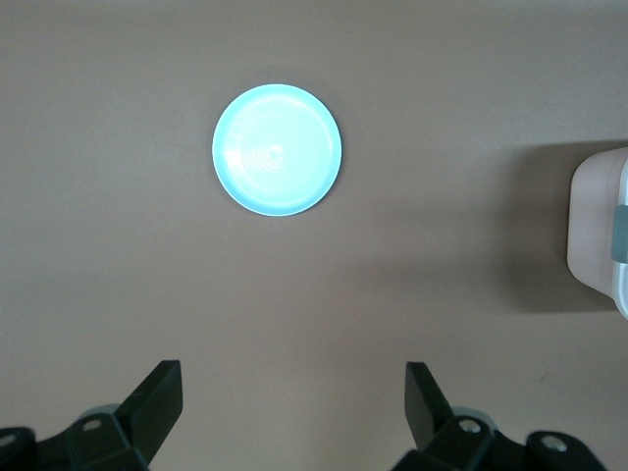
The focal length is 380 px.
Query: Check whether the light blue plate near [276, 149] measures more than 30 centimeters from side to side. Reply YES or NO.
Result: NO.
